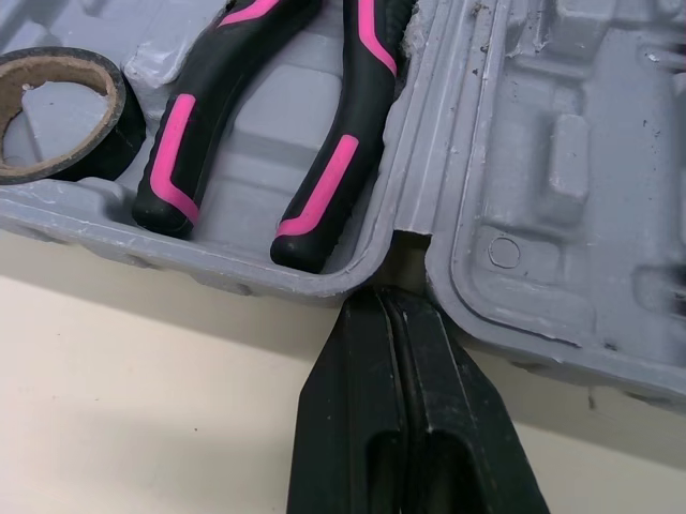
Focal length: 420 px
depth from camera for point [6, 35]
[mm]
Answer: ~113 mm
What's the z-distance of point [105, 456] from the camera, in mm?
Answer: ~93 mm
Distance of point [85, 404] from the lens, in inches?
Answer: ~3.8 in
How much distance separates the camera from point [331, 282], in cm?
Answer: ~8.1 cm
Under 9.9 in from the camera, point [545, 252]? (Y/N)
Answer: Y
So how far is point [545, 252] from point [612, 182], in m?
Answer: ~0.029 m
